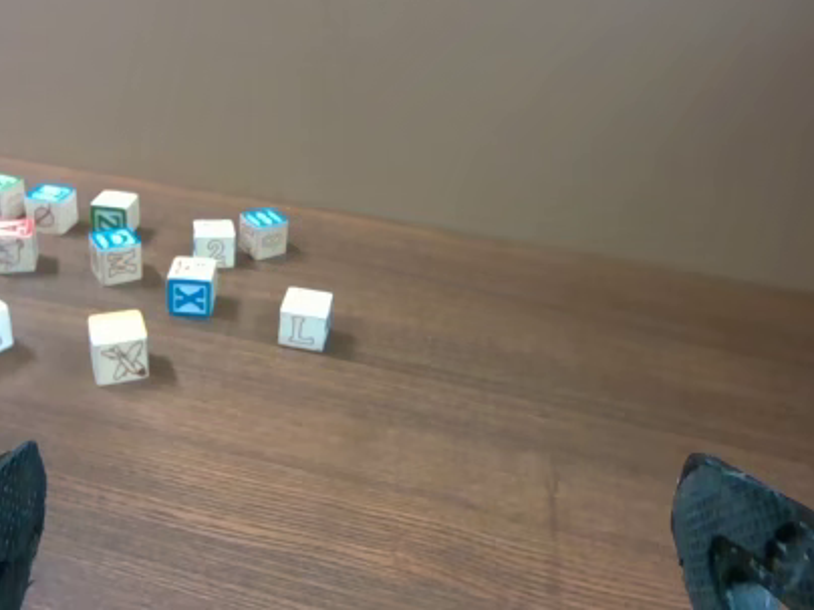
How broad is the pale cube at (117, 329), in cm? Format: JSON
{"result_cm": 3.0}
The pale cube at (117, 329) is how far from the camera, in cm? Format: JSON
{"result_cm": 37.7}
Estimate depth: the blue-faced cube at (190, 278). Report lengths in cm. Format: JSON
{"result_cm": 44.1}
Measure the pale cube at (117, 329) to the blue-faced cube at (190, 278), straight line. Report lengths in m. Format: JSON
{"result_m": 0.074}
